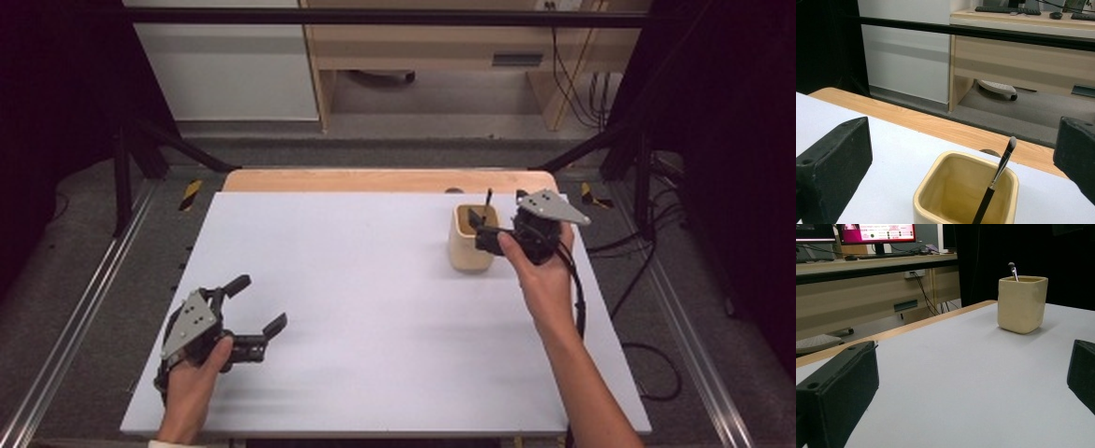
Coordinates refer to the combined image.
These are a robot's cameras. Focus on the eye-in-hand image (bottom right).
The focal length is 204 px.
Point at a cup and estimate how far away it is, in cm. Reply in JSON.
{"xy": [1022, 303], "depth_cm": 40.0}
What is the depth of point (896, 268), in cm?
113.5
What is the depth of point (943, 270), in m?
1.71
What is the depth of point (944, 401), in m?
0.26
